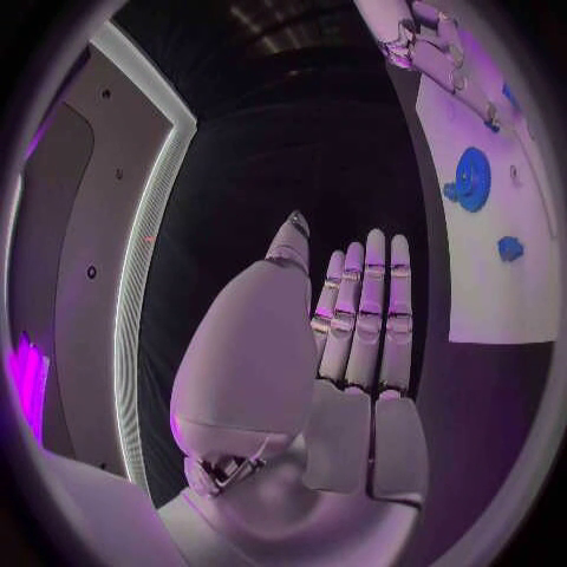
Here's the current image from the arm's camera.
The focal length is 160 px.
**If you measured straight from the point at 208,285 to the point at 268,206 with a ruler, what would you get, in centimetres?**
45.1 cm

**What is the direct line distance between the point at 301,208 and the point at 373,182, in centimetres?**
37.0 cm

**Less than 41 cm from the camera: is that where the point at 148,229 is? Answer yes or no.**
no

**From the point at 323,142, how far is the point at 150,298, in centimetres?**
142.0 cm

**How far back from the lens is the point at 150,298, in centimetres?**
90.2 cm

**From where this photo was taken, how far away is the point at 323,142, in centimetres?**
81.3 cm

**distance from camera to the point at 208,285, in centimetres?**
77.3 cm

**Does the point at 268,206 lie beyond 40 cm of the camera? Answer yes or no.**
yes

